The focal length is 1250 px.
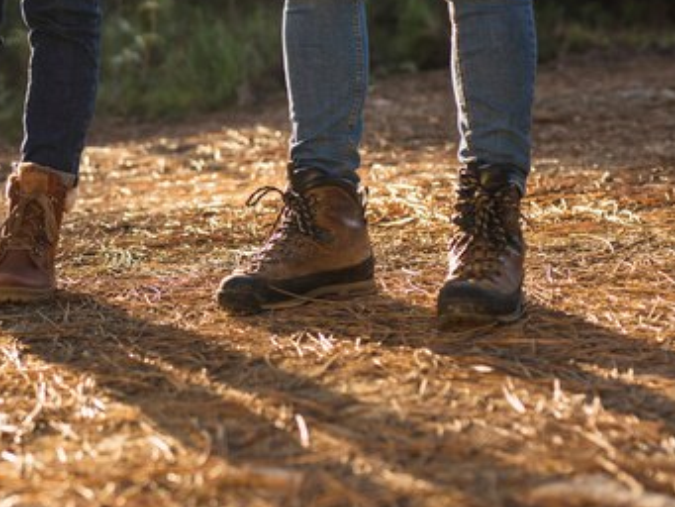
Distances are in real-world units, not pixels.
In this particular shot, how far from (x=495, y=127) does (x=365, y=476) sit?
3.09 ft

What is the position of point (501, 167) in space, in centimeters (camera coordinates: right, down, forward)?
(29, -15, 222)

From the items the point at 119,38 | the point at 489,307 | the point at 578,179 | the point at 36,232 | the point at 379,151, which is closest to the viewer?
the point at 489,307

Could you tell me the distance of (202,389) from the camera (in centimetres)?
182

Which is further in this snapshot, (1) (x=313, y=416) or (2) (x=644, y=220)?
(2) (x=644, y=220)

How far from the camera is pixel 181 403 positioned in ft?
5.76

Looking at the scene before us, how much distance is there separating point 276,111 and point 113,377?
4.26 m

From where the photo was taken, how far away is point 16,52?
6.64m

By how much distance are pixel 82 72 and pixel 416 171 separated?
5.33 ft

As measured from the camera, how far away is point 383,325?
7.02 ft

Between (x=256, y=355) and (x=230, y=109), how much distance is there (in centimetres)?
444

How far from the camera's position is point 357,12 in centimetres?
236

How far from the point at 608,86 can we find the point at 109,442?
4659mm

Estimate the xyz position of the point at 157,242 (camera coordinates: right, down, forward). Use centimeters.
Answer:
(-45, -3, 311)

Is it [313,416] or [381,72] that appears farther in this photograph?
[381,72]

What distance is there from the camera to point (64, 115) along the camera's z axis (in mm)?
2503

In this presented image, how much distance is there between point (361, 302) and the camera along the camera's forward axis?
2326 mm

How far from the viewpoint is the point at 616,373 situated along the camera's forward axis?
181 cm

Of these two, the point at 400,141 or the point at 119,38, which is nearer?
the point at 400,141

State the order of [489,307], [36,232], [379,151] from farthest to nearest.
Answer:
[379,151] → [36,232] → [489,307]

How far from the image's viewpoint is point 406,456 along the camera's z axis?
1.51 m

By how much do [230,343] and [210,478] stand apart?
64 cm

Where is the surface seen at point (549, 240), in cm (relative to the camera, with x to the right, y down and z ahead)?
(47, -3, 282)
